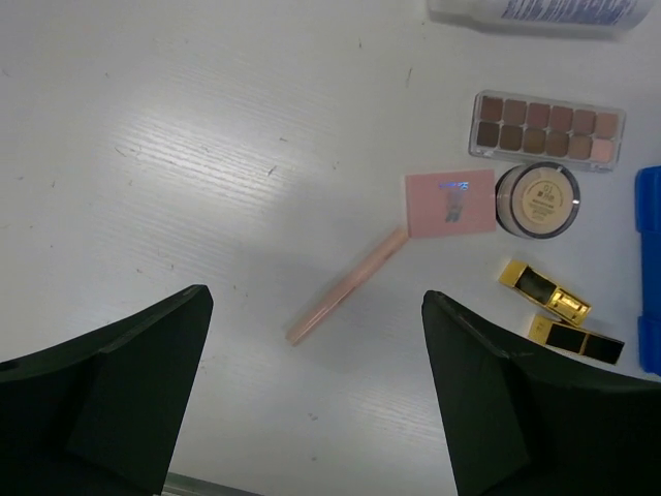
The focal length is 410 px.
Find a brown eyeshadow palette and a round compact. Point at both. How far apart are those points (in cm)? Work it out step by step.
Brown eyeshadow palette: at (520, 128), depth ≈ 33.4 cm
Round compact: at (538, 195), depth ≈ 32.2 cm
Offset in the image plane ≈ 5.8 cm
Depth offset = 33.4 - 32.2 = 1.2 cm
Distance = sqrt(offset in the image plane^2 + depth offset^2) = sqrt(5.8^2 + 1.2^2) = 5.9 cm
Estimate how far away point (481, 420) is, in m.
0.09
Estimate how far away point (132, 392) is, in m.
0.09
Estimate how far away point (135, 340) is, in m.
0.09
